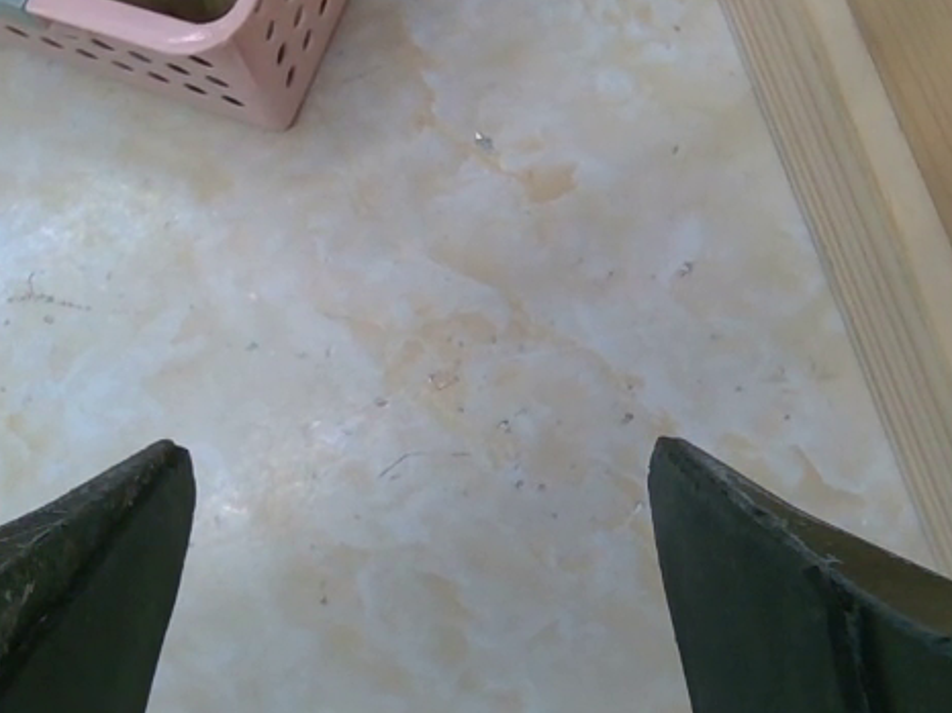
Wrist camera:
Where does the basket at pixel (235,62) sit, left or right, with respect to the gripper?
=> left
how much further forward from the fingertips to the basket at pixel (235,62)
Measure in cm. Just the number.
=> 15.4
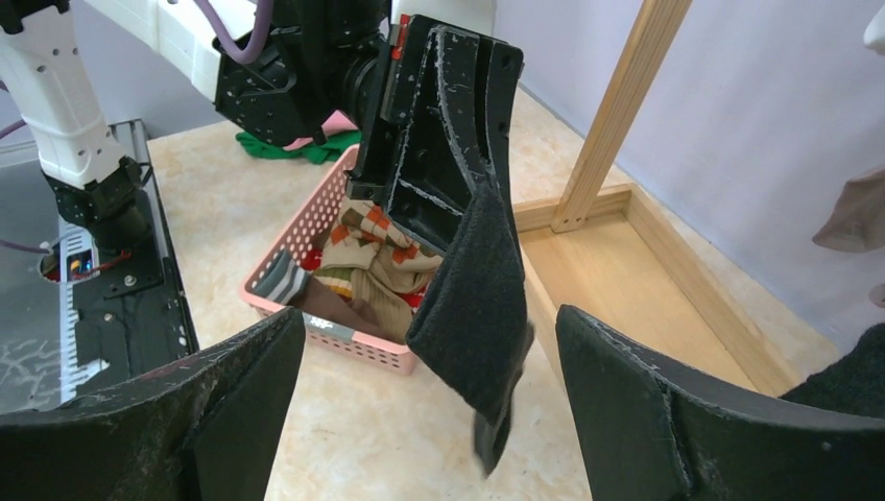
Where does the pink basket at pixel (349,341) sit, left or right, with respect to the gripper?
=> left
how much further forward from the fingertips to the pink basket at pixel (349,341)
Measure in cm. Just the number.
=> 15.3
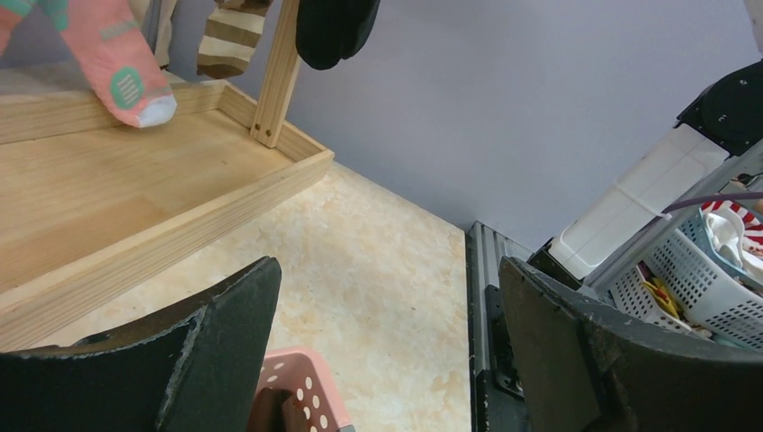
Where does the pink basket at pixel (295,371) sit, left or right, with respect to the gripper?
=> left
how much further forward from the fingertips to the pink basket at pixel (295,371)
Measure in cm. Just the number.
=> 1.7
